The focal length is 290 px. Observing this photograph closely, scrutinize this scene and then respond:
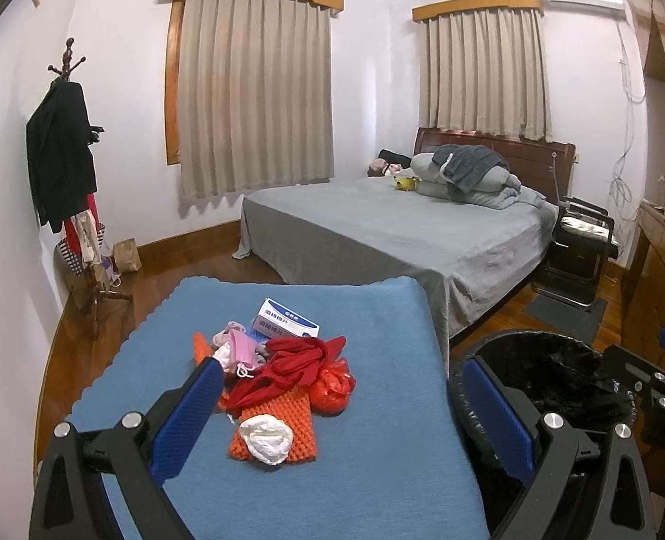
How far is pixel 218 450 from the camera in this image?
0.290 metres

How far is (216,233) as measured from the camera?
2.493 metres

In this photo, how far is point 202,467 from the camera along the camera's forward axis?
264mm

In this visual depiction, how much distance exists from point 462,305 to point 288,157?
223.9 centimetres

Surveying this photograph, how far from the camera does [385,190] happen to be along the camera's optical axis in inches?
83.62

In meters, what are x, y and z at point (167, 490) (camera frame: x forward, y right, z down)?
(0.224, -0.198, 0.254)

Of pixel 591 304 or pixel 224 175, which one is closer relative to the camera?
pixel 591 304

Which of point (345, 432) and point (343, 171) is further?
point (343, 171)

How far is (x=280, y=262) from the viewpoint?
184.0 cm

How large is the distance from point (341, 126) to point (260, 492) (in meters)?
3.263

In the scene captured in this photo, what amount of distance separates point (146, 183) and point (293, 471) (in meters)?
2.474

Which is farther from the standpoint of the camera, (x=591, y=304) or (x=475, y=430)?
(x=591, y=304)

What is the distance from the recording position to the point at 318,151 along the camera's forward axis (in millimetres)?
2807

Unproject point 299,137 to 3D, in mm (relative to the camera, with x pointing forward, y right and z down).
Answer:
(2629, -332, -1292)

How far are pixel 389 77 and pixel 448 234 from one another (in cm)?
297.9

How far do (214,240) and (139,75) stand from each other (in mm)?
1690

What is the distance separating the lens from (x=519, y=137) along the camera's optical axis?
6.786 feet

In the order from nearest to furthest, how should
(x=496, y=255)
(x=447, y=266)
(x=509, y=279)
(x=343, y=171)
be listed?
1. (x=447, y=266)
2. (x=496, y=255)
3. (x=509, y=279)
4. (x=343, y=171)

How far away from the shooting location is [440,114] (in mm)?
2656

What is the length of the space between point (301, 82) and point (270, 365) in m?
2.833

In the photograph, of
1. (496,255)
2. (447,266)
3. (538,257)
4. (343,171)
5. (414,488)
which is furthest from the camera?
(343,171)

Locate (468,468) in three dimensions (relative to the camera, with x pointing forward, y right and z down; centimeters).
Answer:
(25.2, 15.6, 22.9)

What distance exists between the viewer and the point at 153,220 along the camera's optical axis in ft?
6.987
